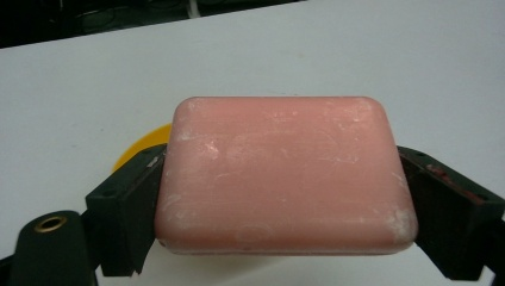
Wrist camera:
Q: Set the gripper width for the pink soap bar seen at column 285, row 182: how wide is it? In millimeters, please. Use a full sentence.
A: The span of the pink soap bar seen at column 285, row 182 from edge to edge is 48 millimeters.
